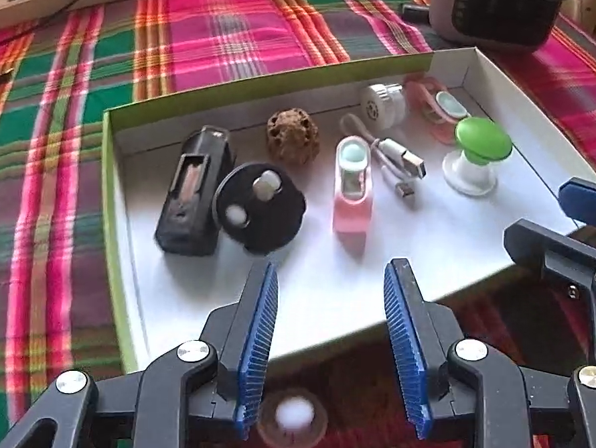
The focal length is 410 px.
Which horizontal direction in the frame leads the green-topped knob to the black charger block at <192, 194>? Left.
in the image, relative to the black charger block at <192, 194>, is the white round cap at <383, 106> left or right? Right.
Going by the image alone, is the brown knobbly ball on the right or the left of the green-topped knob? Left.
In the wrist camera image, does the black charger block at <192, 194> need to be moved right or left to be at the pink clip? Right.
